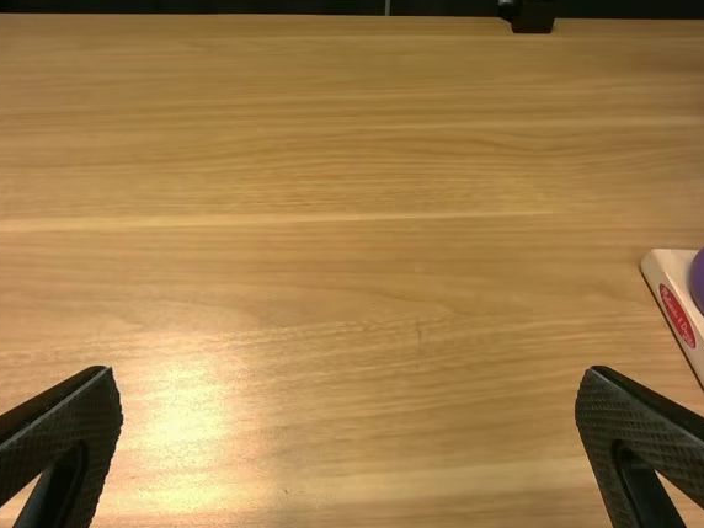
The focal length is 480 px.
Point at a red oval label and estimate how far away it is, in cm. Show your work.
Location: (676, 315)
Endpoints: (660, 287), (694, 346)
Size in pixels = sqrt((694 - 660)^2 + (346 - 287)^2) = 68 px
Real size ≈ 3.6 cm
Distance from the camera = focal length * real size / size in pixels = 480 * 3.6 / 68 = 25.4 cm
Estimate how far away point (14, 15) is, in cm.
53.3
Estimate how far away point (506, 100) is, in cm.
43.0
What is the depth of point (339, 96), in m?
0.42
